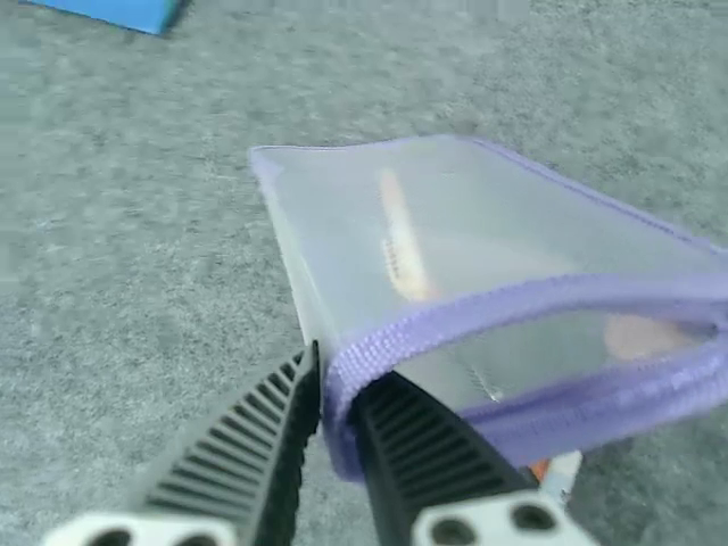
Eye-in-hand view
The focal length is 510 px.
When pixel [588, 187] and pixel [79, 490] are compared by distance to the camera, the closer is pixel [79, 490].
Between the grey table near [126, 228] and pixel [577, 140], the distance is 26.4 centimeters.
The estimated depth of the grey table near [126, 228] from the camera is 28.9 centimeters.
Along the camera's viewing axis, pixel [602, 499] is 25.0 centimeters out.
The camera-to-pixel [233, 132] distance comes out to 30.5 centimeters.
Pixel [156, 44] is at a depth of 32.2 centimeters.
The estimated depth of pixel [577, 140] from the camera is 30.2 centimeters.
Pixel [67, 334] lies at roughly 27.3 centimeters from the camera.
